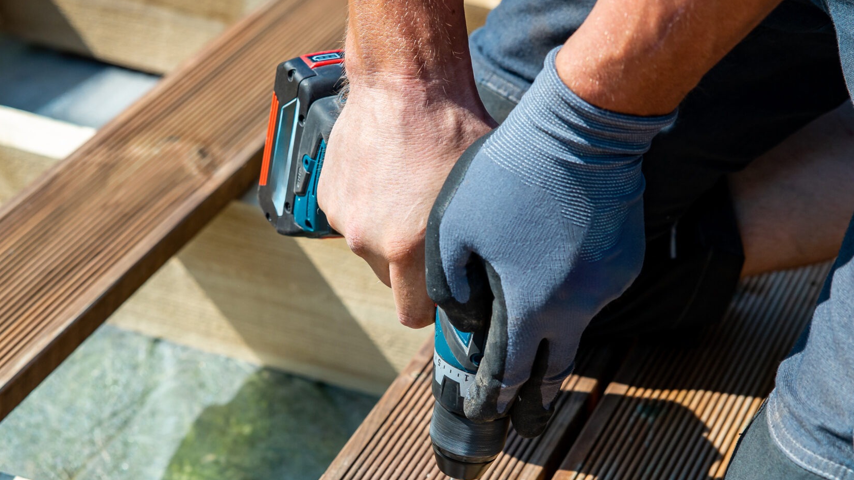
* **the gray knit work glove at (539, 241) → the glove cuff at (587, 116) length:** 6.5cm
* **camera-nearest of the drill battery pack at (299, 141) and the gray knit work glove at (539, 241):** The gray knit work glove
* **the glove cuff at (587, 116) distance from viewpoint:** 78.0cm
* **the cordless power drill at (302, 217) depth value:** 95.8cm
